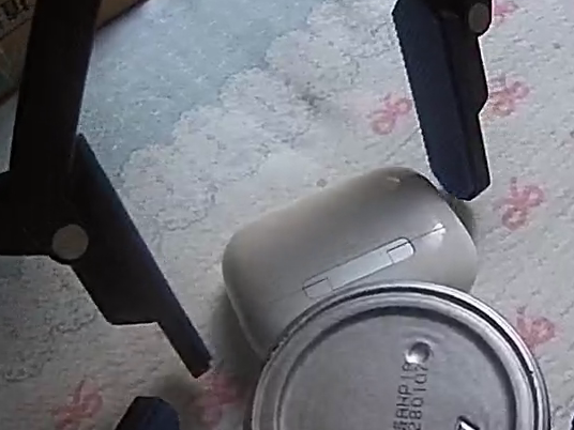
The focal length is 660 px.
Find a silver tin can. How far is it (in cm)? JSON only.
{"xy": [399, 429], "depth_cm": 10.5}
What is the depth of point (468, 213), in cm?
17.2
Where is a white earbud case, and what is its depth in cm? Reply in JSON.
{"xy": [349, 258], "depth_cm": 14.7}
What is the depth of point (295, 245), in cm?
15.0
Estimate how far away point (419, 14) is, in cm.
13.6
